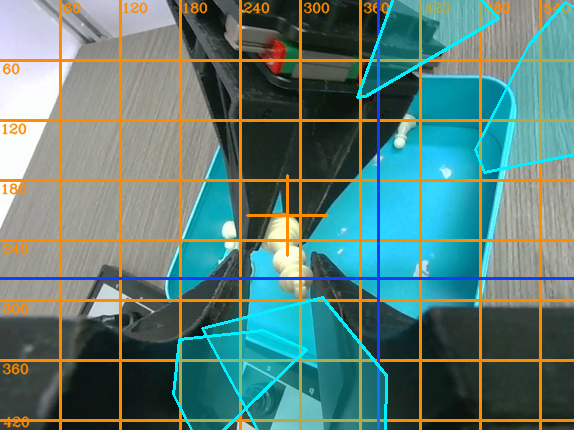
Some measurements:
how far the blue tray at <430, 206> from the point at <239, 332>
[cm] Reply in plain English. Going straight from the blue tray at <430, 206> to the point at <239, 332> covers 18.9 cm.
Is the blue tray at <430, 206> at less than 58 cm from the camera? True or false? true
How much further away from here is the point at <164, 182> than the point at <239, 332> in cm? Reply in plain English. Relative to the point at <239, 332>, the point at <164, 182> is further back by 25.2 cm.
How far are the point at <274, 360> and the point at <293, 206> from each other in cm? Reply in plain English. Measured point to point, the point at <274, 360> and the point at <293, 206> are 12.1 cm apart.
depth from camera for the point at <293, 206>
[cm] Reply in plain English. Judging by eye, the point at <293, 206> is 16.3 cm from the camera.
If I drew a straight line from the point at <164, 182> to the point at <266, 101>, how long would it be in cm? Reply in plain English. The point at <266, 101> lies at a distance from the point at <164, 182> of about 27.1 cm.
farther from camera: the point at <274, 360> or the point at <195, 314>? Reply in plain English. For the point at <274, 360> versus the point at <195, 314>, the deeper object is the point at <274, 360>.
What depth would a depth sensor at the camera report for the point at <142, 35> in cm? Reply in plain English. Judging by eye, the point at <142, 35> is 45.9 cm from the camera.
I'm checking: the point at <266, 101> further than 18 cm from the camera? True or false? false
